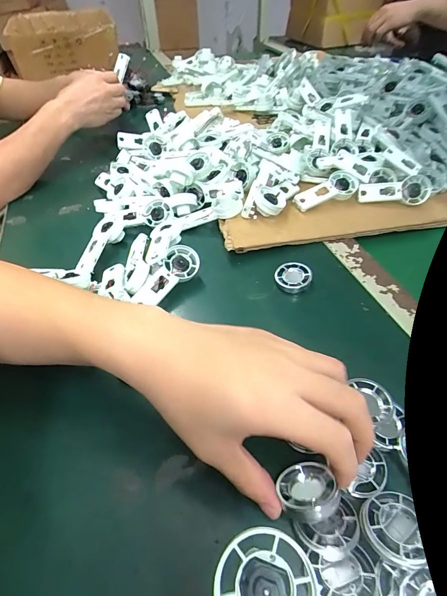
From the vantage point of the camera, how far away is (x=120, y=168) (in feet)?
1.785

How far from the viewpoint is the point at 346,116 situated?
1.698ft

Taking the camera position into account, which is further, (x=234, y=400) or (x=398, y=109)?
(x=398, y=109)

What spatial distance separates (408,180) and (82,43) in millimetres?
983

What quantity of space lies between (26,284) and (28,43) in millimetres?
1072

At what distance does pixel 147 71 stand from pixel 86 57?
0.181 metres

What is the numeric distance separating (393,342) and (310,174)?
0.293 meters

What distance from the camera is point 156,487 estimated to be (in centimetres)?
23.9

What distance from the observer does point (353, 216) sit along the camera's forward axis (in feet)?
1.494

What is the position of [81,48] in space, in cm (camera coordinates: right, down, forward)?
(-39.6, -69.7, 94.4)

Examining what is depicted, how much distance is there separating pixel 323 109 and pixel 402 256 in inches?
10.65

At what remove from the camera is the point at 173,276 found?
36.3cm

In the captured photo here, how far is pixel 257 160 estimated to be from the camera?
49.6 cm

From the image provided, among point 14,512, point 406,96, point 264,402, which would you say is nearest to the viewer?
point 264,402

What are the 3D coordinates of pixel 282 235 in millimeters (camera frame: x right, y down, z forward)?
(73, -77, 415)

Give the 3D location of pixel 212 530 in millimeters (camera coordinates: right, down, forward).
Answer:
(-7, 150, 217)

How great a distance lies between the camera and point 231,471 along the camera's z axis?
20.4 cm

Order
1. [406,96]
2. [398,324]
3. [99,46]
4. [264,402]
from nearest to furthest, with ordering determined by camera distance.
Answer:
[264,402] → [398,324] → [406,96] → [99,46]

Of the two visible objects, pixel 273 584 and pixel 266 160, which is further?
pixel 266 160

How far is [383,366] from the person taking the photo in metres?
0.302

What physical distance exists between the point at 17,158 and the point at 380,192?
21.45 inches

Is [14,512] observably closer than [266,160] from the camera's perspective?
Yes

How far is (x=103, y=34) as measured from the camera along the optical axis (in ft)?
3.130
